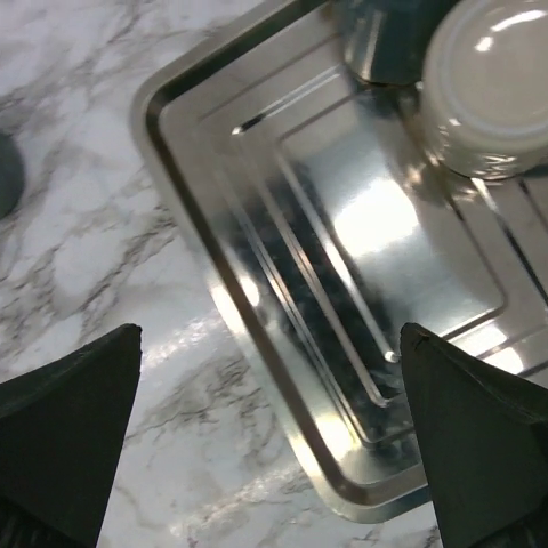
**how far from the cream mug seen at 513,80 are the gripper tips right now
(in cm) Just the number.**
16.9

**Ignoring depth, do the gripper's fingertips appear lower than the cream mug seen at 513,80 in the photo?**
yes

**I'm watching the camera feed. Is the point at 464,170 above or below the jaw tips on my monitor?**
above

